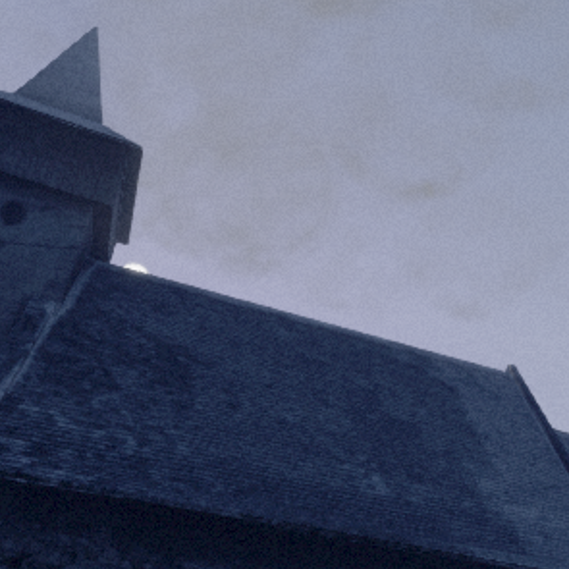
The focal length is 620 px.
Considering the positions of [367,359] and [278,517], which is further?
[367,359]

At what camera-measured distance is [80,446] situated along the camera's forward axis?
10.4 metres

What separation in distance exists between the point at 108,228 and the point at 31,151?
89.3 inches

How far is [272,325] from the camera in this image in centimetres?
1631

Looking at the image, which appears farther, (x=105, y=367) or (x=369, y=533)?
(x=105, y=367)

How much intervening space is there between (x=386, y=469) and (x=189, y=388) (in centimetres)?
447

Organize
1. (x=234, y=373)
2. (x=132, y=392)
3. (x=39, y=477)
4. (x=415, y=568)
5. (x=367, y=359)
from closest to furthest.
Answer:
1. (x=39, y=477)
2. (x=415, y=568)
3. (x=132, y=392)
4. (x=234, y=373)
5. (x=367, y=359)

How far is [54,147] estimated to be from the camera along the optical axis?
15255 millimetres

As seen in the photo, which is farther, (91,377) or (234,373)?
(234,373)

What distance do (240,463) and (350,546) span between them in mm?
2554

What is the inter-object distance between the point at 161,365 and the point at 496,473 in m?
8.03

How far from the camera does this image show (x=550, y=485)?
13.9 m

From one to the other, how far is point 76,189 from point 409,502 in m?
10.1

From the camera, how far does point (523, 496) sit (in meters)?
13.2

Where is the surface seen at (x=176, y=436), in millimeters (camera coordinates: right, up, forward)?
(-2004, -2916, 11376)

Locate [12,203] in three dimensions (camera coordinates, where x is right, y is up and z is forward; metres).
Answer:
(-5.90, 1.59, 14.49)

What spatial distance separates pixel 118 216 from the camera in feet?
58.2

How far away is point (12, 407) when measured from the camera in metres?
10.8

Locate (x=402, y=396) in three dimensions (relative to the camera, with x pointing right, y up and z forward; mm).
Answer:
(3008, -2920, 15268)

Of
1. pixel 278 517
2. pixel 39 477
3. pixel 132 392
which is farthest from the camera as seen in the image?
pixel 132 392

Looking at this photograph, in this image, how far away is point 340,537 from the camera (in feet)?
33.2

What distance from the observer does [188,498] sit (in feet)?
32.1

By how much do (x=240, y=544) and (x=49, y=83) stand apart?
506 inches
